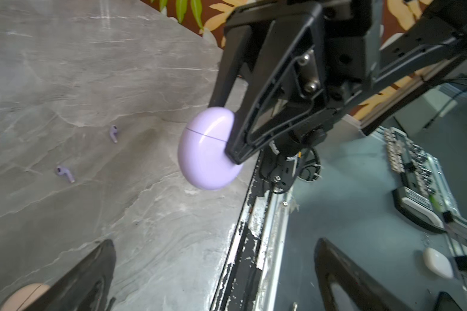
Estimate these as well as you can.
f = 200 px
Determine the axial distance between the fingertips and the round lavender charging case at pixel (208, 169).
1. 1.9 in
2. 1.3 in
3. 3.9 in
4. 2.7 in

2

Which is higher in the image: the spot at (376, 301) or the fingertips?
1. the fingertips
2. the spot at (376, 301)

1

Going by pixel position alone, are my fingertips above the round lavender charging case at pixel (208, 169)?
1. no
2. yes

1

